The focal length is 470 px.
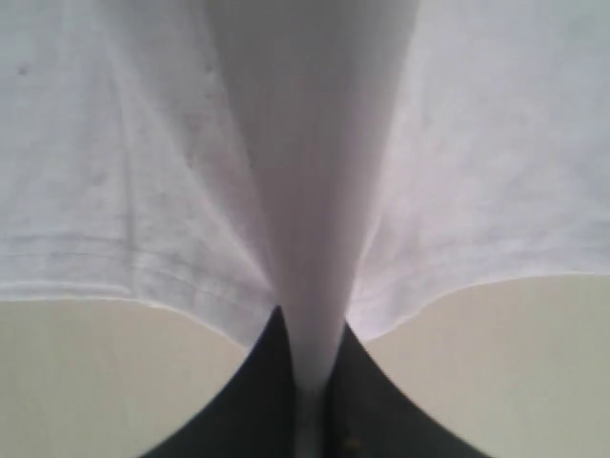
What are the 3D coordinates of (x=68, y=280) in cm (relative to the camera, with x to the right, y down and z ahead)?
(-10.6, 3.1, 21.4)

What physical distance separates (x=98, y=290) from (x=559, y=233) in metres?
0.210

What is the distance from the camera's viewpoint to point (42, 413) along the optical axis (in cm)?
23.1

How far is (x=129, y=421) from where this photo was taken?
0.232 meters

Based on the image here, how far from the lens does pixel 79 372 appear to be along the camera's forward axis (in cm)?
22.7

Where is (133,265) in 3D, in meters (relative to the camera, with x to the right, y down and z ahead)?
(-0.077, 0.025, 0.215)

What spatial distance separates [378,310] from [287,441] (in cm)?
16.1

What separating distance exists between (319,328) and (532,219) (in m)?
0.152

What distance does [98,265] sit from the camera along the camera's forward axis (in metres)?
0.215

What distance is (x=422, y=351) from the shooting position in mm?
227

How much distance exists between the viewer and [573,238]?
0.699 feet

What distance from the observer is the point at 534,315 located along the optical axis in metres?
0.223

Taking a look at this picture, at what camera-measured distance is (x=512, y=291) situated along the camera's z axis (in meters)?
0.221

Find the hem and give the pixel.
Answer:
(310, 287)

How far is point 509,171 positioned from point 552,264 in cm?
4.6
